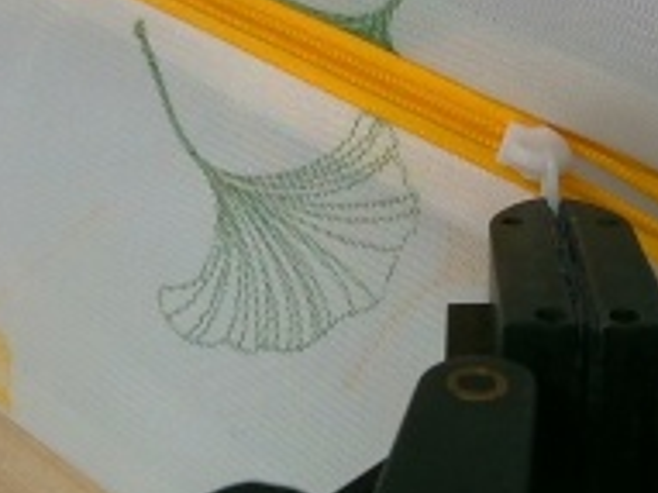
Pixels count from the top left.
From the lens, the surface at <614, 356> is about 7.5 centimeters away.
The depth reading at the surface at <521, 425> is 6.3 centimeters.
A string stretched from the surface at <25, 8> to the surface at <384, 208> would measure 10.6 centimeters.
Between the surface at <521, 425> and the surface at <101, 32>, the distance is 15.8 centimeters.
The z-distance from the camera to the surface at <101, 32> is 19.0 centimeters.
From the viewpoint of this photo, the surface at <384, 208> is 16.0 centimeters away.
